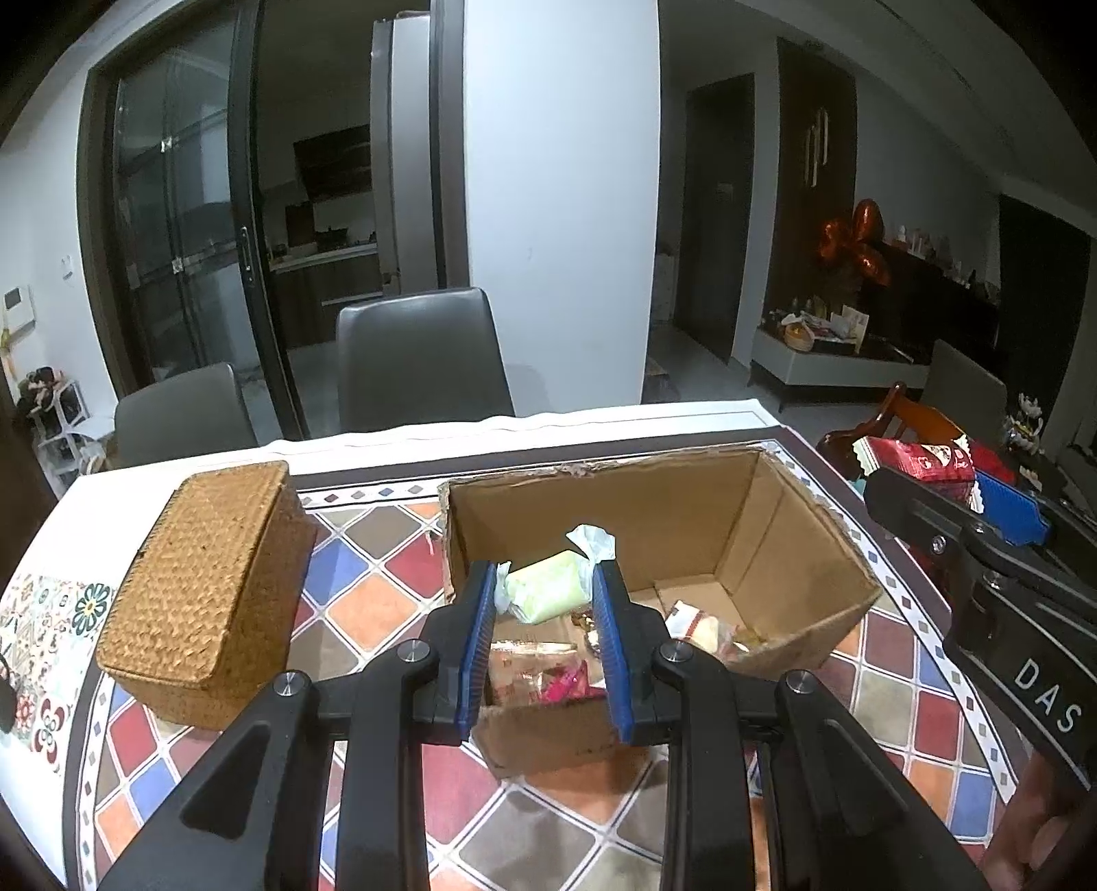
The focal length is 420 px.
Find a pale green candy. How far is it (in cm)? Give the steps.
Location: (546, 589)
Edge pixels: (541, 561), (559, 615)
Size in the image = sqrt((559 - 541)^2 + (615 - 561)^2) = 57 px
True size ≈ 1.7 cm
Depth = focal length * true size / size in the image = 420 * 1.7 / 57 = 12.5 cm
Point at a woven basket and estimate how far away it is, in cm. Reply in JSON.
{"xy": [199, 623], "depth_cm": 21.3}
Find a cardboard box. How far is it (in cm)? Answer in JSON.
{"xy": [718, 530], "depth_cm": 32.8}
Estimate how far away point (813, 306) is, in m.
2.074
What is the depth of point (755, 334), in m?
2.251
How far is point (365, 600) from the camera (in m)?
0.352
